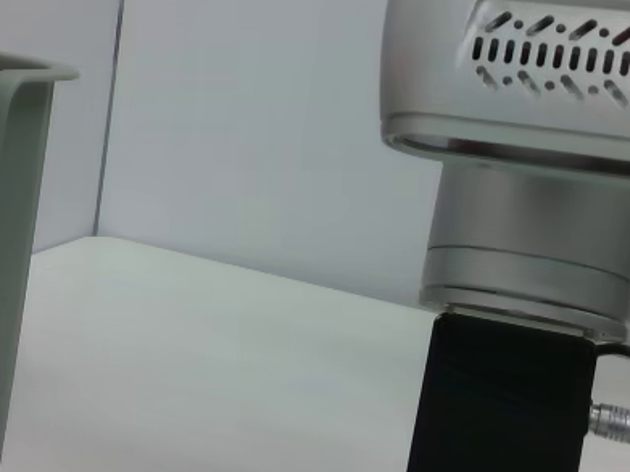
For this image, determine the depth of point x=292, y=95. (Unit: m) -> 0.840 m
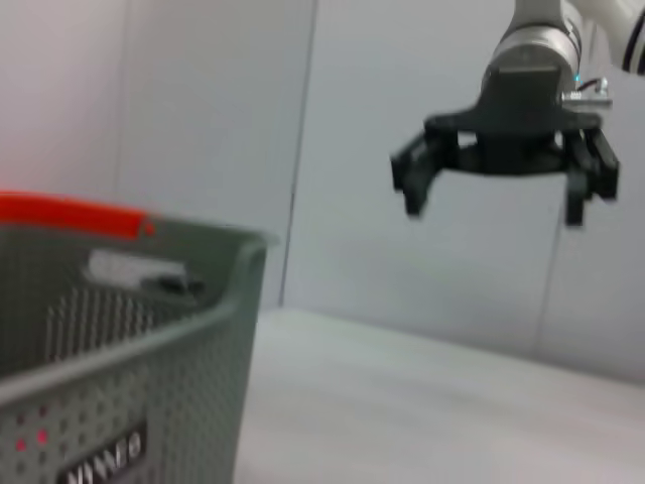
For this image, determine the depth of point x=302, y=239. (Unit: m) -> 0.967 m
